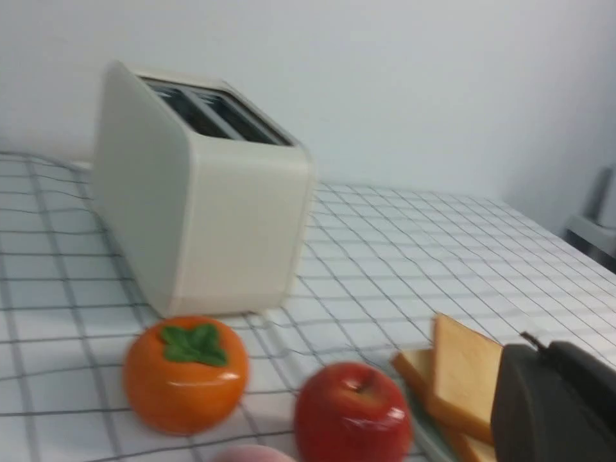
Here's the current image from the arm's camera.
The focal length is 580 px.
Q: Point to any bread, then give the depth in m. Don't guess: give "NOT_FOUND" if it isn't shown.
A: x=463, y=378, 0.48 metres
